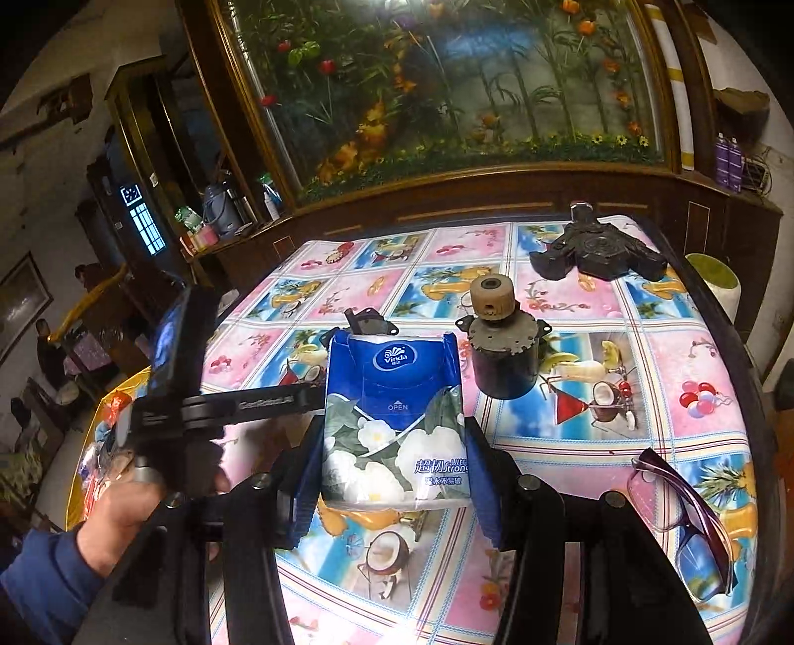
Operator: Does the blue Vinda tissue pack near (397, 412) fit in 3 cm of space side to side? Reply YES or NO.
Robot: NO
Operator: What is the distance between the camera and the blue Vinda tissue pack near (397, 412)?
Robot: 11.1 cm
